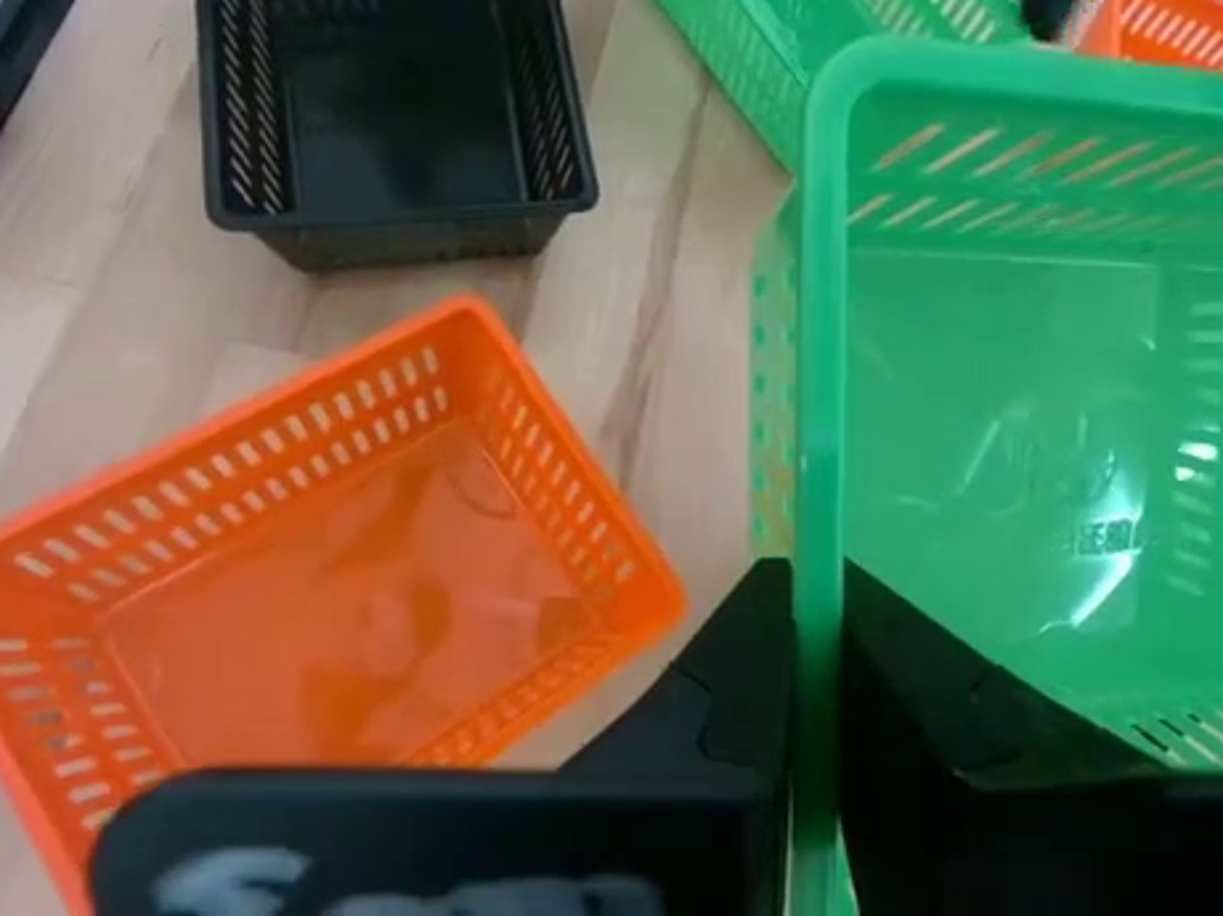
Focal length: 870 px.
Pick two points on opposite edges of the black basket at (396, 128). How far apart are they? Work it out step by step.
Actual size ≈ 11.0 cm
Edges: (202, 118), (576, 101)
Apparent size = √((576 − 202)² + (118 − 101)²) = 374 px
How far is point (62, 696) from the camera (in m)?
0.22
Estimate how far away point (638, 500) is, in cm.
29.8
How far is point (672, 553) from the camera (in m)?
0.29
